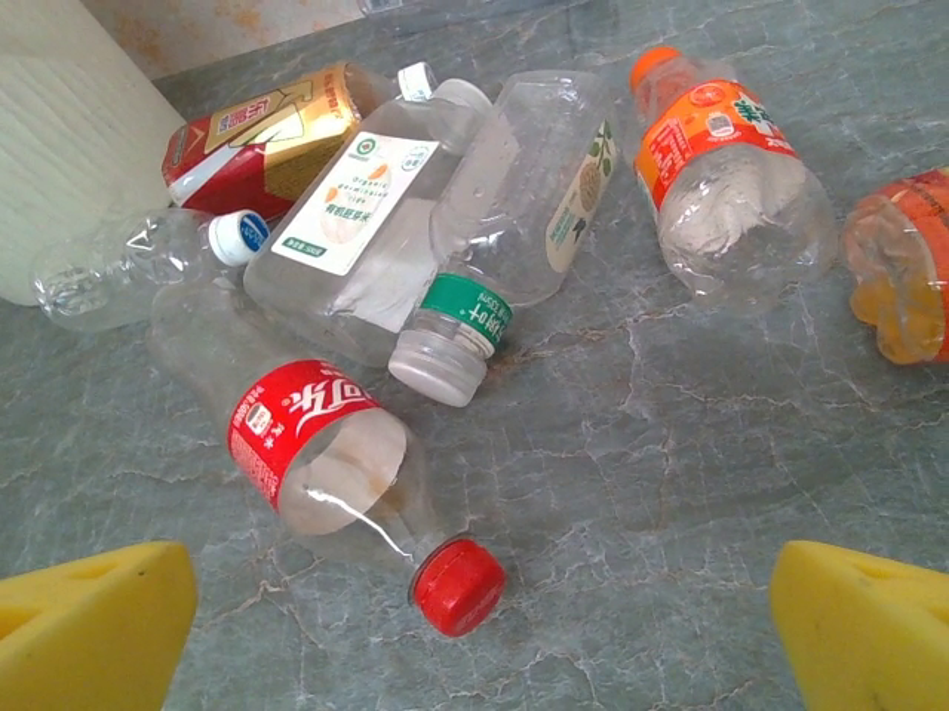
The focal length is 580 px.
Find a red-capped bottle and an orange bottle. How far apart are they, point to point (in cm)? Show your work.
Red-capped bottle: at (337, 465), depth ≈ 22.0 cm
Orange bottle: at (897, 228), depth ≈ 17.6 cm
Offset across the image ≈ 19.9 cm
Depth offset = 22.0 - 17.6 = 4.4 cm
Straight-line distance = √(offset across the image² + depth offset²) = √(19.9² + 4.4²) = 20.4 cm
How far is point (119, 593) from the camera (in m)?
0.08
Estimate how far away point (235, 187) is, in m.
0.36
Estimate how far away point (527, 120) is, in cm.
26.8
